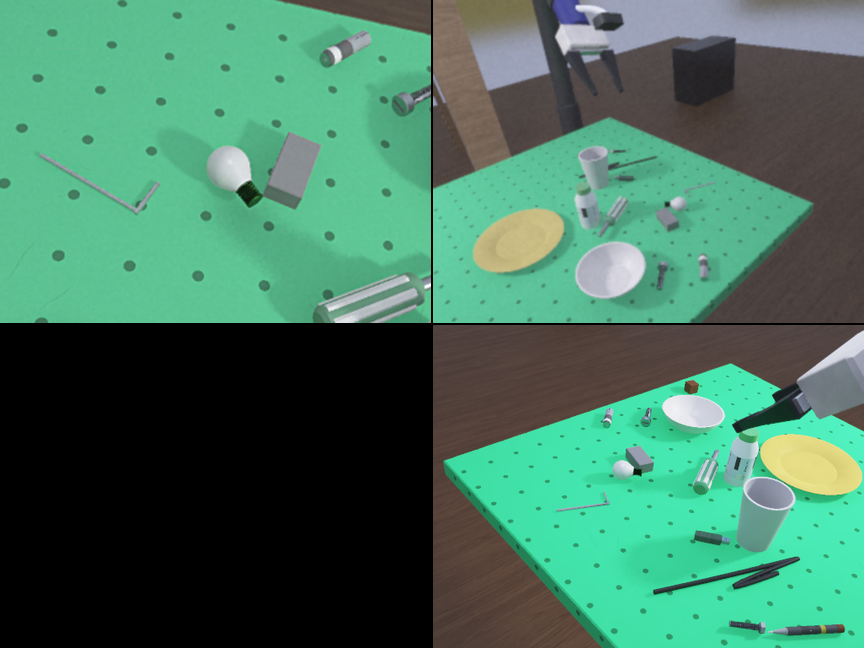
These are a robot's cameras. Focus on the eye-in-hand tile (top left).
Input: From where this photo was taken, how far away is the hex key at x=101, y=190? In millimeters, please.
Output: 392
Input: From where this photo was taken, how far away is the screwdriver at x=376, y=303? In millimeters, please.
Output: 351
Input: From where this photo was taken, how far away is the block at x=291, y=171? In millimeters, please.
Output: 403
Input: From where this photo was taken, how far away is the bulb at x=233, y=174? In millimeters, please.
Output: 387
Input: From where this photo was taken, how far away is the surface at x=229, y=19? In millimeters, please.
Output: 499
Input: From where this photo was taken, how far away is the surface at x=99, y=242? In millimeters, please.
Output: 375
